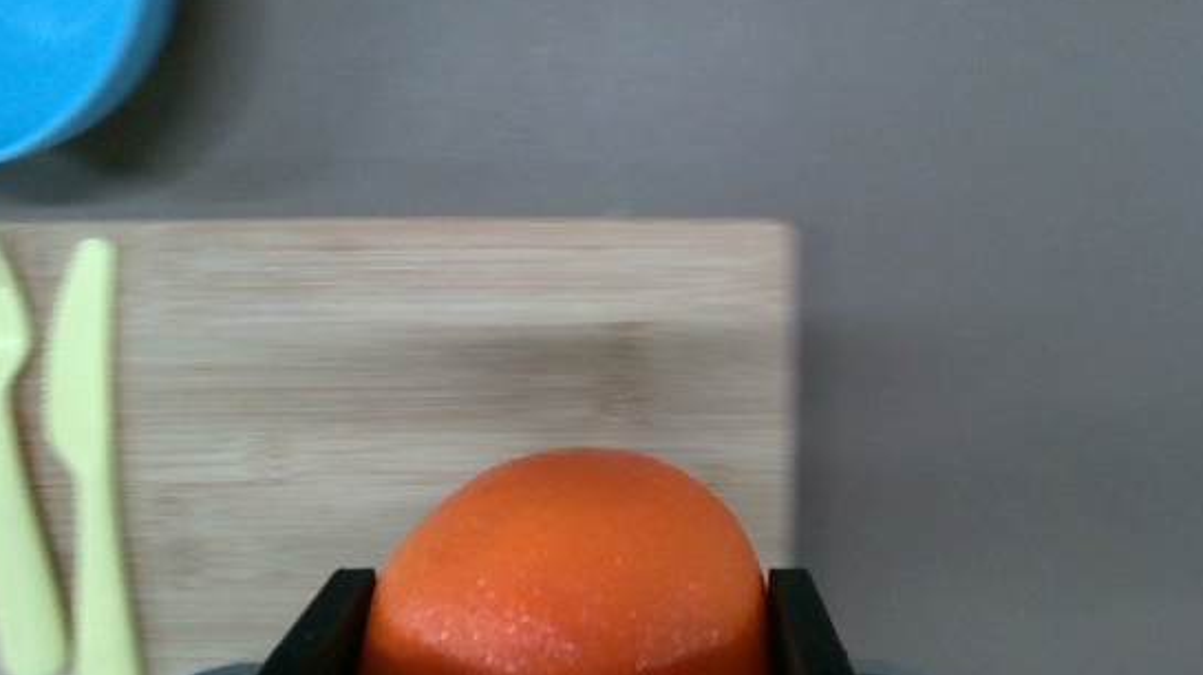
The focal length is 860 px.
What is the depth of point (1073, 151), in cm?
30.3
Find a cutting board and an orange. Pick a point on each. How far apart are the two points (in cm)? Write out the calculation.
Cutting board: at (321, 373), depth ≈ 29.2 cm
Orange: at (566, 638), depth ≈ 12.5 cm
Gap in the image plane ≈ 9.7 cm
Depth gap = 29.2 - 12.5 = 16.7 cm
Straight-line distance = sqrt(gap in the image plane^2 + depth gap^2) = sqrt(9.7^2 + 16.7^2) = 19.3 cm
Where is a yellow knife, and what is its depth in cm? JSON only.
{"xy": [80, 334], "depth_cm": 28.5}
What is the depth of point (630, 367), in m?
0.29
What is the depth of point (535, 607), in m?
0.13
